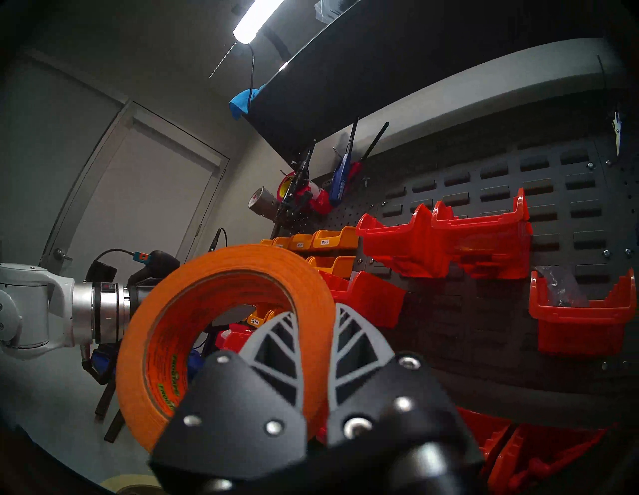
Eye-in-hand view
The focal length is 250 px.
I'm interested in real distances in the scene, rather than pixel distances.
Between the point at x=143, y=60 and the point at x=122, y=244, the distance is 179 centimetres.
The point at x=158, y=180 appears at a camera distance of 203 centimetres.
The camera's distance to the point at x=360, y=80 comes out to 67 centimetres.
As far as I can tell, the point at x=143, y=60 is 190 centimetres from the camera.
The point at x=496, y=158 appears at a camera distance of 42 centimetres.
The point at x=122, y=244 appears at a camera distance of 182 centimetres.
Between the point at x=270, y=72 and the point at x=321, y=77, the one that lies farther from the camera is the point at x=270, y=72.
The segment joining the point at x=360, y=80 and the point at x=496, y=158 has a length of 46 centimetres.
